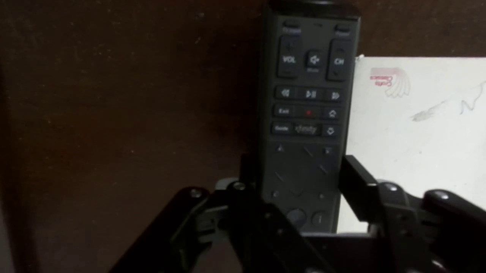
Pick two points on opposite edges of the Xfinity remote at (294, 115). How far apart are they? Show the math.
True size: about 4.7 cm
Edges: (258, 113), (348, 119)
Apparent size = sqrt((348 - 258)^2 + (119 - 113)^2) = 90 px
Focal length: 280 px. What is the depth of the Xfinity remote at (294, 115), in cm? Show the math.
Depth = focal length * true size / apparent size = 280 * 4.7 / 90 = 14.6 cm
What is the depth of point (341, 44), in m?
0.14
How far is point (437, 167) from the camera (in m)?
0.20
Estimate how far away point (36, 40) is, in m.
0.17
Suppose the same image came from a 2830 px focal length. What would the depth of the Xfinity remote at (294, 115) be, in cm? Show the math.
Depth = focal length * true size / apparent size = 2830 * 4.7 / 90 = 147.8 cm
